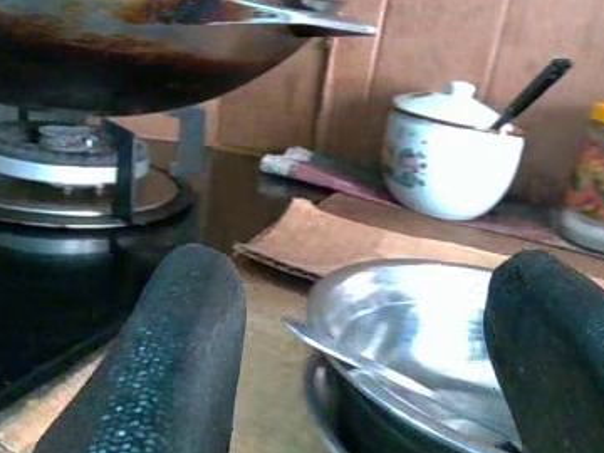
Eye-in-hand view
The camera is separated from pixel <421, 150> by 22.6 in.
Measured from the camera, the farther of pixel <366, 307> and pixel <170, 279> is pixel <366, 307>.
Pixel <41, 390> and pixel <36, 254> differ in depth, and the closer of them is pixel <41, 390>.
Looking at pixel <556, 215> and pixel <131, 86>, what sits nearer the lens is pixel <131, 86>.
